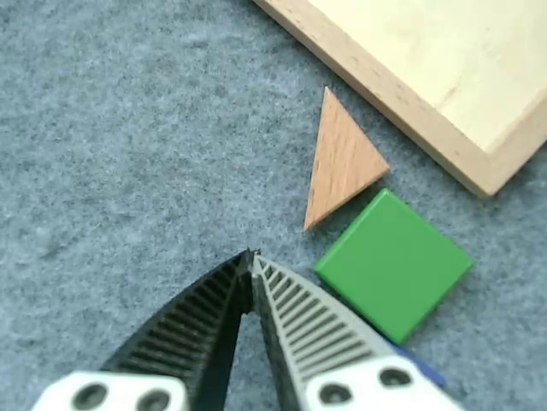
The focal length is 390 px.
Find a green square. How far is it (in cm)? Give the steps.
Position in the image: (393, 266)
Edge pixels: (347, 227), (437, 305)
Size in pixels = √((437 − 347)² + (305 − 227)²) = 119 px
Real size ≈ 3.4 cm
Distance from the camera = focal length × real size / size in pixels = 390 × 3.4 / 119 = 11.1 cm
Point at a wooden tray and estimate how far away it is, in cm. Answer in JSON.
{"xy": [385, 86], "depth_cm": 12.4}
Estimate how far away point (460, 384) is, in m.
0.121
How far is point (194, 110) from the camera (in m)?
0.138
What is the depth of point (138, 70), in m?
0.141
